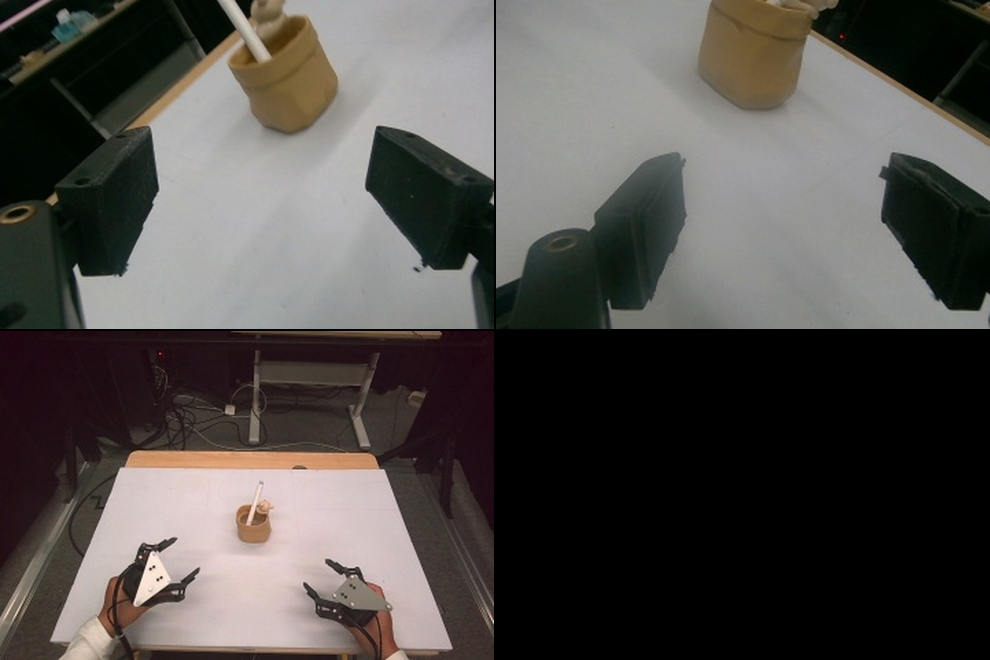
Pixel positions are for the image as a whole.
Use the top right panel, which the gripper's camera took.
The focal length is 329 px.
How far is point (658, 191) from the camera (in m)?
0.080
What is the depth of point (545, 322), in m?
0.048
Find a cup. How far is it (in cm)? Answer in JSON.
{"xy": [754, 51], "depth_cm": 22.8}
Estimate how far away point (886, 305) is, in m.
0.161
